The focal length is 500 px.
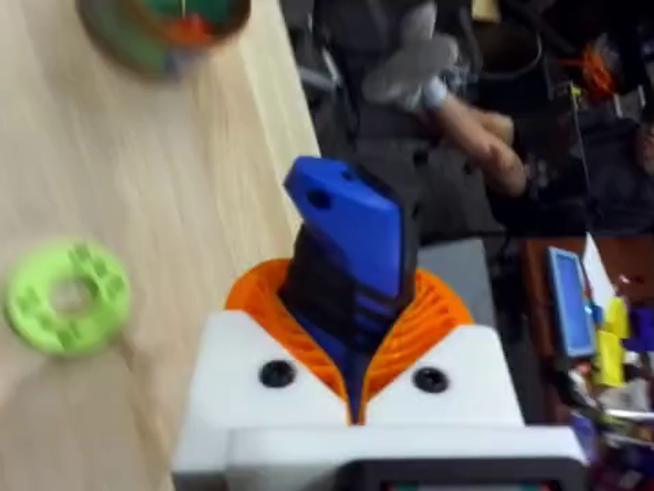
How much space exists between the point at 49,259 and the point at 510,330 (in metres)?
1.35

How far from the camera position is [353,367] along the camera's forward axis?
0.16 metres

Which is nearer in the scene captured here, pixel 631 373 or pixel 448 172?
pixel 631 373

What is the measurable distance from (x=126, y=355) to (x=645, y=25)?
3.26 meters

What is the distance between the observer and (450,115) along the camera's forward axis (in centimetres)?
153.2

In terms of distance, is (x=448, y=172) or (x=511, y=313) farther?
(x=448, y=172)

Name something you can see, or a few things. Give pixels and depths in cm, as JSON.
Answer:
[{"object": "bucket", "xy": [169, 21], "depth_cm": 42.7}, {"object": "blue screwdriver", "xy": [346, 253], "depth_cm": 15.8}, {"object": "disc", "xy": [66, 296], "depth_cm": 39.1}]

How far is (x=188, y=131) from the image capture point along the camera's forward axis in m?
0.51

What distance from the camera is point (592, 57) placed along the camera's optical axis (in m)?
2.60

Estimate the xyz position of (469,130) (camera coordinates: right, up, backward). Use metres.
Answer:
(0.453, 0.366, -1.562)

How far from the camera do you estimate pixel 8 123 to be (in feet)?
1.30

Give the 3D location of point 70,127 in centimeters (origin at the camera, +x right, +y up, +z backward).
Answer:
(-21.7, 10.0, -42.8)

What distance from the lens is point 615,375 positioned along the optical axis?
1.53m

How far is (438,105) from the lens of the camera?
1.50m

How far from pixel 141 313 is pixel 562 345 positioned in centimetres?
125.4

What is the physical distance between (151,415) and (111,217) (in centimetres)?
17.6

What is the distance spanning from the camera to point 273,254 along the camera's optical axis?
56.1 centimetres
